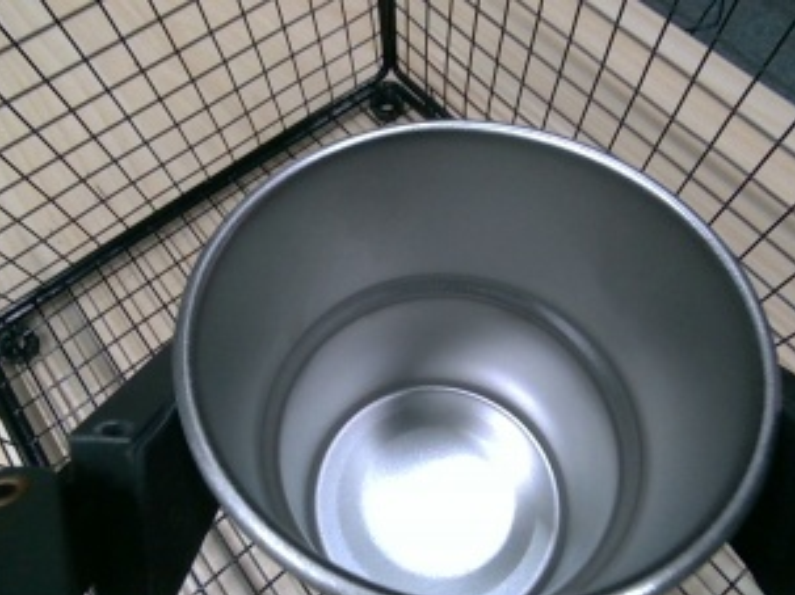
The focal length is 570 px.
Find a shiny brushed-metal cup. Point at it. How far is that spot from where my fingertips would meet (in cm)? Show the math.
Where the fingertips would meet: at (440, 347), depth ≈ 11.2 cm
Shiny brushed-metal cup: at (478, 381), depth ≈ 12.1 cm
Ahead = object depth − fingertip depth = 12.1 − 11.2 = 0.9 cm
Right of the fingertips ≈ 0.9 cm
Down from the fingertips ≈ 0.8 cm
Straight-line distance = √(ahead² + right² + down²) = √(0.9² + 0.9² + 0.8²) = 1.5 cm
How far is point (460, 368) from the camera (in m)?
0.120
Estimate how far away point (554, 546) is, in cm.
10.5
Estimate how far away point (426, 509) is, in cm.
10.8
